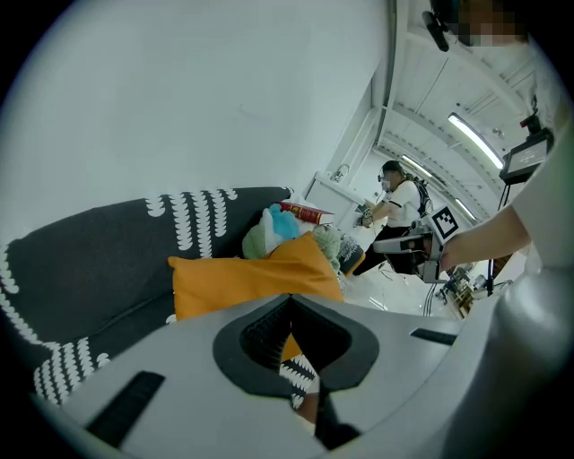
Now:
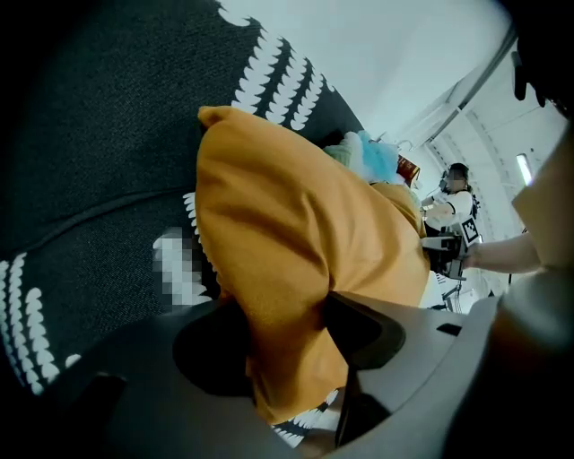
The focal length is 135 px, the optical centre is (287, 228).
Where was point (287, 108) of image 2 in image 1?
[208, 230]
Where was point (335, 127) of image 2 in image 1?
[253, 212]
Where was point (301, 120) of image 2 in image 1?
[222, 229]
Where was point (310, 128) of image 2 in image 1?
[231, 228]
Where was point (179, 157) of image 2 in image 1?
[166, 278]
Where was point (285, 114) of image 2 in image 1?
[209, 234]
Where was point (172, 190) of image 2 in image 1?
[167, 293]
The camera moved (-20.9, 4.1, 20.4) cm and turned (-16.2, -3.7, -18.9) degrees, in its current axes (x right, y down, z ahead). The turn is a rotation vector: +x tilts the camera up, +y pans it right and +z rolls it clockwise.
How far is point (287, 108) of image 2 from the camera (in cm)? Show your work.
Match in image 1: (208, 230)
Lens distortion: too large to triangulate
Estimated depth ≈ 20.9 cm
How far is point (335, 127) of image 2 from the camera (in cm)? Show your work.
Match in image 1: (253, 212)
Lens distortion: too large to triangulate
Estimated depth ≈ 34.8 cm
